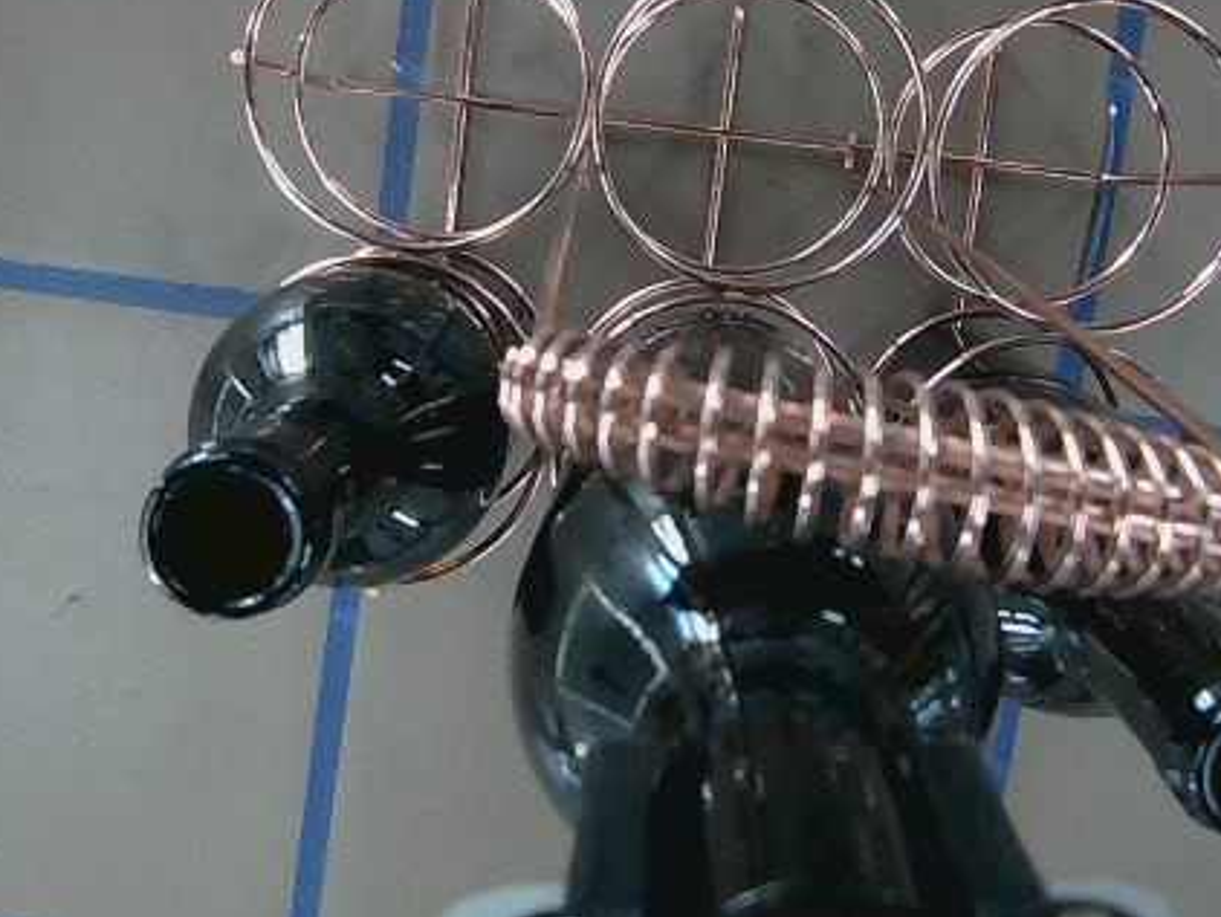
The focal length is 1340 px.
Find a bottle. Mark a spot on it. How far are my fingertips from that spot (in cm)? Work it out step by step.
Where the fingertips would meet: at (781, 824), depth ≈ 16.0 cm
Bottle: at (348, 458), depth ≈ 22.9 cm
Ahead = object depth - fingertip depth = 22.9 - 16.0 = 6.9 cm
Right of the fingertips ≈ -6.9 cm
Down from the fingertips ≈ -3.7 cm
Total distance = √(ahead² + right² + down²) = √(6.9² + (-6.9)² + (-3.7)²) = 10.4 cm
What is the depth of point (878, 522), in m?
0.139
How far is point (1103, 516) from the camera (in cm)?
13.7
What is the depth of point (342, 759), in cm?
47.1
